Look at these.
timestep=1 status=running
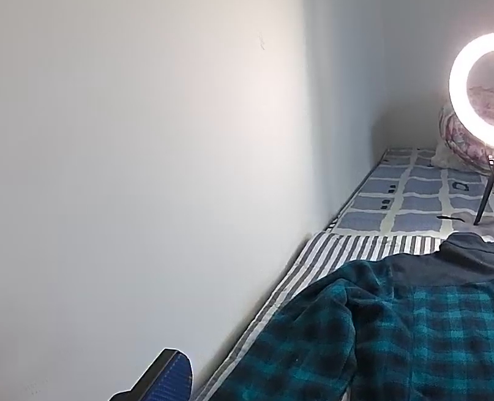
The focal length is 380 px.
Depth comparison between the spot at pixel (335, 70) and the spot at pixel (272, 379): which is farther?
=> The spot at pixel (335, 70).
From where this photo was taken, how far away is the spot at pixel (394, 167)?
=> ~132.9 cm.
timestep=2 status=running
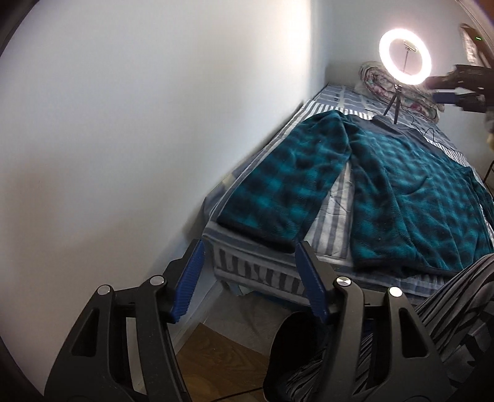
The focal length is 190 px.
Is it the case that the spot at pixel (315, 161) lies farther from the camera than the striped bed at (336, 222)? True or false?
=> True.
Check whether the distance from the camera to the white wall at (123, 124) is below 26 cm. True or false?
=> True.
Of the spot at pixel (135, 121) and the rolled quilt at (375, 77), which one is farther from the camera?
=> The rolled quilt at (375, 77).
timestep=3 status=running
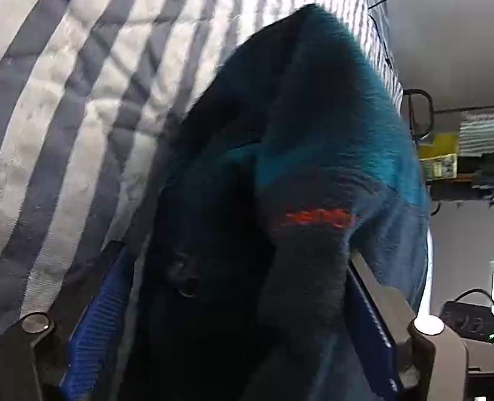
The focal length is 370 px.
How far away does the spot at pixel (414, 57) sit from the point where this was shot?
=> ~191.8 cm.
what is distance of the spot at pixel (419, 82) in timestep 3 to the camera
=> ~210.4 cm.
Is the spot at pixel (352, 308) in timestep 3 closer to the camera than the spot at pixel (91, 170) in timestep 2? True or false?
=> True.
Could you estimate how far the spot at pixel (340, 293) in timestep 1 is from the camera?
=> ~55.5 cm.
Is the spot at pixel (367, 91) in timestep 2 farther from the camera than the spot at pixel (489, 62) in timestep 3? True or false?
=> False.
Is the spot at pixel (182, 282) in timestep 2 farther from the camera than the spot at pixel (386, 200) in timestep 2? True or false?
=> False.
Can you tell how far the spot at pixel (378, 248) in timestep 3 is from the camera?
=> ~13.1 cm.
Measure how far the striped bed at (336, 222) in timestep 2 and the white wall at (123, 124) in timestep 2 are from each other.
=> ~30.9 cm.
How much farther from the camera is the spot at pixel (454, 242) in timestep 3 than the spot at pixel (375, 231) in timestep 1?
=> 235.3 cm.
